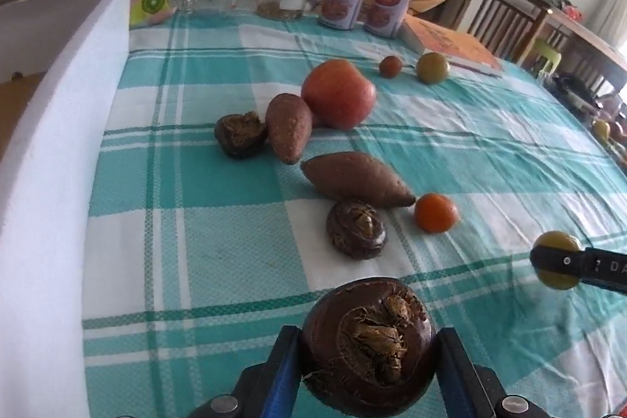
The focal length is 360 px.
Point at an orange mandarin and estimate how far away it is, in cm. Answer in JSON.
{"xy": [436, 213], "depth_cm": 26.8}
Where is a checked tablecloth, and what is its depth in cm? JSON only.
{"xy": [487, 140], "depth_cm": 42.2}
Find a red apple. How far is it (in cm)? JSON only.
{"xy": [338, 93], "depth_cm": 28.7}
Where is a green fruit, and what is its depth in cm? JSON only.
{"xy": [432, 67], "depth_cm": 45.1}
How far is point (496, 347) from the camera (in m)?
0.23
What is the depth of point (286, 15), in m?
0.48
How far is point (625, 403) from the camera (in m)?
0.24
